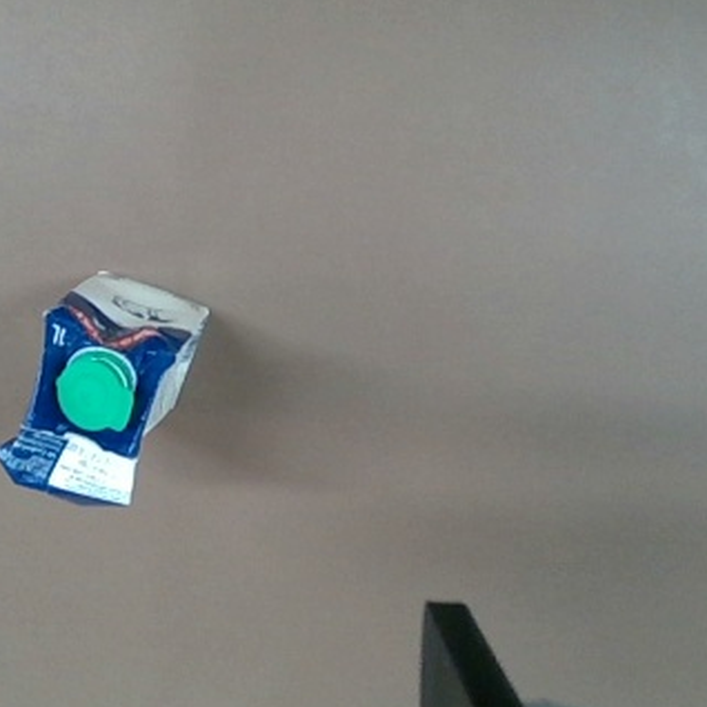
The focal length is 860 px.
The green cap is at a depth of 14 inches.
